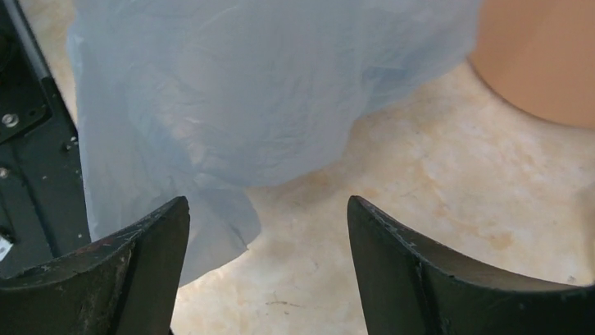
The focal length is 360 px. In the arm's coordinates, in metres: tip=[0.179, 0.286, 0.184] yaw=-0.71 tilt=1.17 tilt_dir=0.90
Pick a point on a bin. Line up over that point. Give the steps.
Bin: at (560, 29)
Where the gripper would land: (290, 236)
Error right in the image ≈ 0.178 m
Error up in the image ≈ 0.116 m
Image right, in the arm's axes = (cos(yaw), sin(yaw)) = (cos(-0.71), sin(-0.71)) = (0.758, -0.652)
Image up, in the arm's axes = (-sin(yaw), cos(yaw)) = (0.652, 0.758)
Move = error right × image right + error up × image up = 0.178 × (0.758, -0.652) + 0.116 × (0.652, 0.758) = (0.211, -0.028) m
Goal = tip + move = (0.179, 0.286) + (0.211, -0.028) = (0.390, 0.258) m
Distance to move = √(0.211² + (-0.028)²) = 0.213 m
Lined up before moving (within 0.02 m)? 0.213 ≥ 0.02, so no
